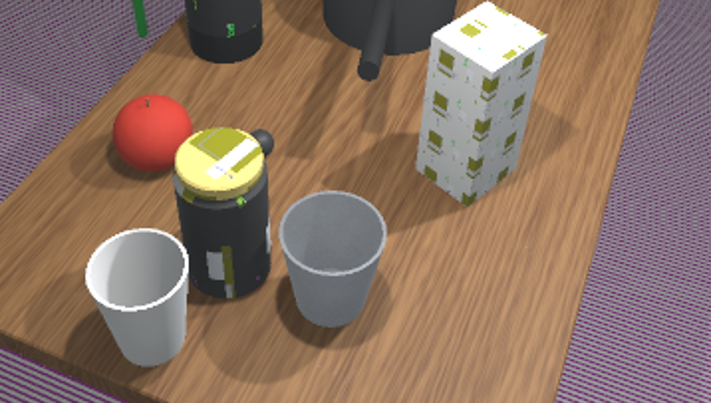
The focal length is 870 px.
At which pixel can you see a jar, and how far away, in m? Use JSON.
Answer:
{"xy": [223, 211], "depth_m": 0.693}

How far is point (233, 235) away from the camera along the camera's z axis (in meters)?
0.718

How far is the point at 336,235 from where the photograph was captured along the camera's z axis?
2.569ft

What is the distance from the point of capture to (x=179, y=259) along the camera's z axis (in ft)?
2.331

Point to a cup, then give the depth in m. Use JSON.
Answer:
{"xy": [136, 282], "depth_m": 0.746}

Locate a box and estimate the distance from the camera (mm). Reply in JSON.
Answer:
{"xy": [477, 100], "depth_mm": 770}

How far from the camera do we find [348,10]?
99.1 cm

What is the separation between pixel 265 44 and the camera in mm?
1026

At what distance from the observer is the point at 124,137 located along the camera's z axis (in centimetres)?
83.8

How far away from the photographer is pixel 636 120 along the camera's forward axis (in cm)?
213.3

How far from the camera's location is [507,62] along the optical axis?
746mm
